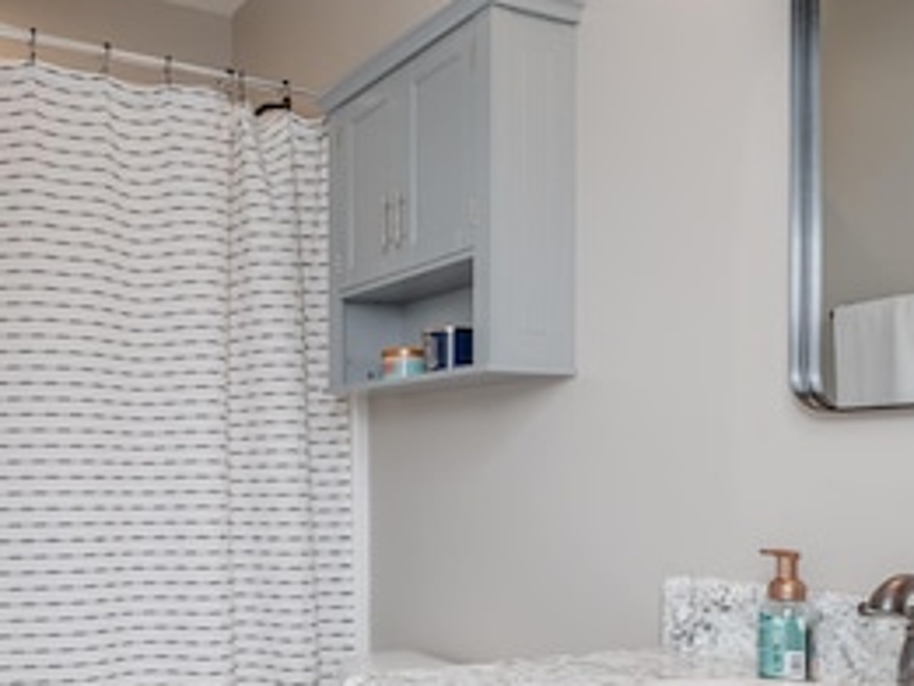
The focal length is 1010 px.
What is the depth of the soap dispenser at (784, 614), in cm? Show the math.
Endpoints: (784, 547), (784, 681)
Actual span ≈ 16.4 cm
Span in pixels = 681 - 547 = 134 px
Distance = focal length * actual span / span in pixels = 1010 * 16.4 / 134 = 123.6 cm
